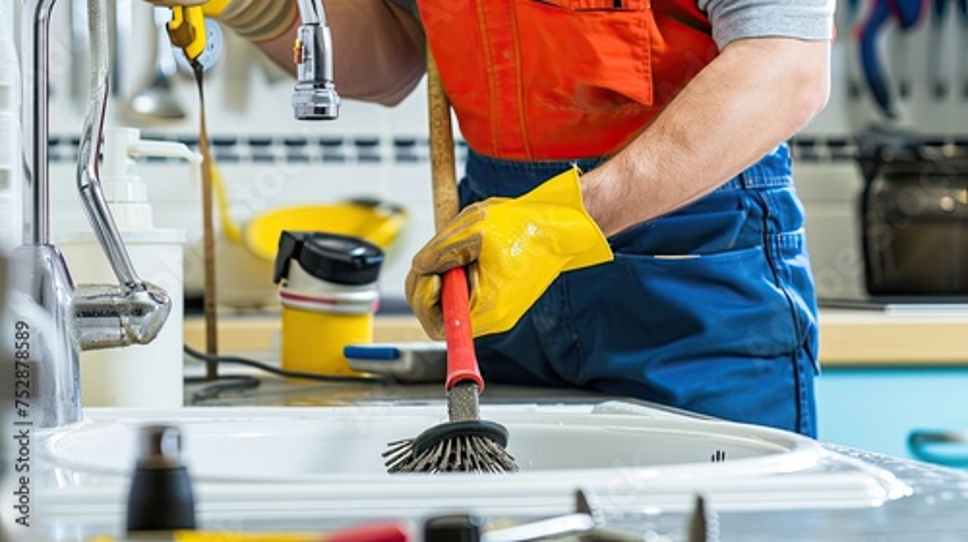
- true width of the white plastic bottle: 0.11 m
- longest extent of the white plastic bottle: 0.27 m
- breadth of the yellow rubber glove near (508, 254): 0.11 m
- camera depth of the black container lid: 2.63 m
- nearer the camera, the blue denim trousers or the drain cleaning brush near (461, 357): The drain cleaning brush
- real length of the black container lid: 0.12 m
